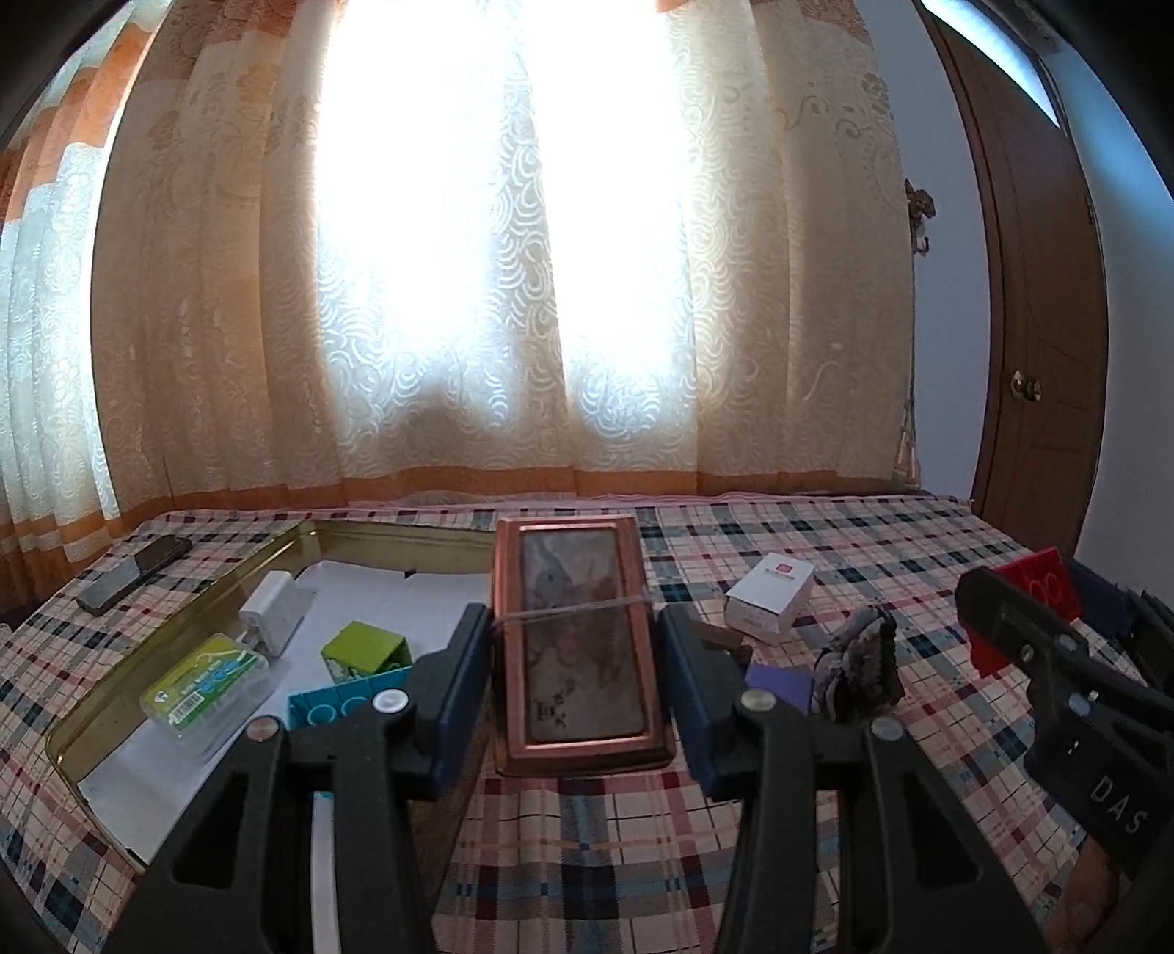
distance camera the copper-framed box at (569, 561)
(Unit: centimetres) 12.3 cm.
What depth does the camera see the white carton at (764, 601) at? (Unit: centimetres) 26.5 cm.
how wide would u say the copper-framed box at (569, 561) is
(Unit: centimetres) 4.0 cm.
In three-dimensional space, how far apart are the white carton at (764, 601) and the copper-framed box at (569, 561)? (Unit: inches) 7.6 in.
